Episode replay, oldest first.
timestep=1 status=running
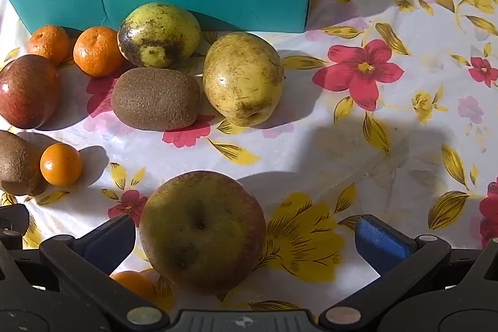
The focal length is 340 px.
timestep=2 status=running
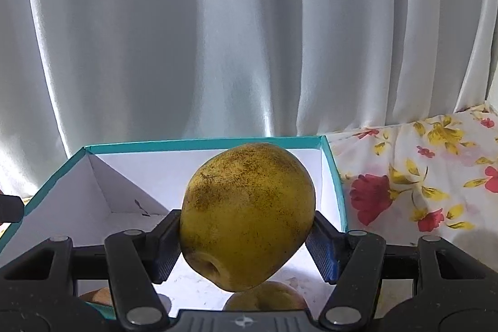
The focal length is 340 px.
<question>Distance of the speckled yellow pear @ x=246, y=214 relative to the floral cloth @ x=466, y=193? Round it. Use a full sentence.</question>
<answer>Measured point to point, the floral cloth @ x=466, y=193 and the speckled yellow pear @ x=246, y=214 are 38 cm apart.</answer>
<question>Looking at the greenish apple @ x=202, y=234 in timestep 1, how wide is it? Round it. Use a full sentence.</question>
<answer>The width across the greenish apple @ x=202, y=234 in timestep 1 works out to 7 cm.</answer>
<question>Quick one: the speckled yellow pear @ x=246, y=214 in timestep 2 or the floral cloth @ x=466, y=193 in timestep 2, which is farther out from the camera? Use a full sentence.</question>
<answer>Of the floral cloth @ x=466, y=193 in timestep 2 and the speckled yellow pear @ x=246, y=214 in timestep 2, the one farther from the camera is the floral cloth.</answer>
